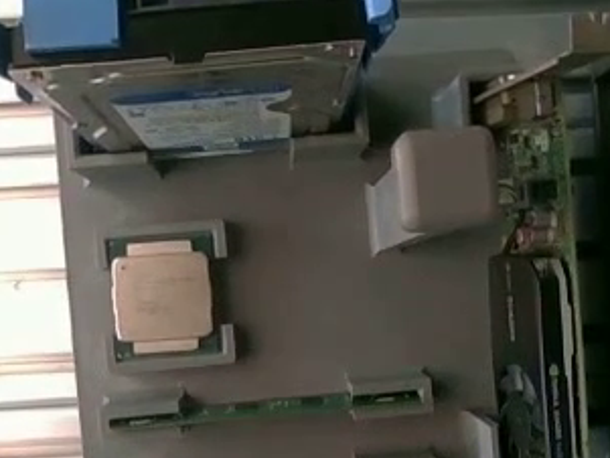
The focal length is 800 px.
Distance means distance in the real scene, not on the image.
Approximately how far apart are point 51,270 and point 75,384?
5.5 centimetres

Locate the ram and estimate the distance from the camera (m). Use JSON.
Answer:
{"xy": [266, 404], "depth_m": 0.355}

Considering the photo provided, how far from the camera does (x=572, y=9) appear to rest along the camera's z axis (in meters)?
0.391

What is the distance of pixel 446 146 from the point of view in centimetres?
23.6

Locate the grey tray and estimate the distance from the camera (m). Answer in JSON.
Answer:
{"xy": [325, 288], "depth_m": 0.369}

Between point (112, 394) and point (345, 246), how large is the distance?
0.127m

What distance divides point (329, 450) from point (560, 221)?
0.148 m

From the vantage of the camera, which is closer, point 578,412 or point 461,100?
point 578,412

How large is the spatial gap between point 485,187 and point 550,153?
0.285 ft

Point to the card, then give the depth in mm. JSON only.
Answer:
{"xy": [542, 371], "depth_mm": 298}

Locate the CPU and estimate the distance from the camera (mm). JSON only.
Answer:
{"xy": [163, 296], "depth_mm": 352}

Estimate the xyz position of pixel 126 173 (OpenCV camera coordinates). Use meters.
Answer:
(-0.080, -0.025, 0.359)

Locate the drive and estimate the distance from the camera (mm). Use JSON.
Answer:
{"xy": [195, 53], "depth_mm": 225}

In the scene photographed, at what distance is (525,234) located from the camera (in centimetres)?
31.7

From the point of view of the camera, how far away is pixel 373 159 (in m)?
0.375

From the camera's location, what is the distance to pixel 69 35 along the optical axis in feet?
0.719

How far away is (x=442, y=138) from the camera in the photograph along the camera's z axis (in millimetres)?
236

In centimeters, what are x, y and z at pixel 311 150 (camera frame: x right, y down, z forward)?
(0.3, -3.3, 34.6)

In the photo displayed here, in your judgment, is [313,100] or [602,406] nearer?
[313,100]

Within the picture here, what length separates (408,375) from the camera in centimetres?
35.4

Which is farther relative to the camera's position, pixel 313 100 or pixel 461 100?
pixel 461 100

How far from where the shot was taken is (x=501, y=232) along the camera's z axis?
37.2 centimetres
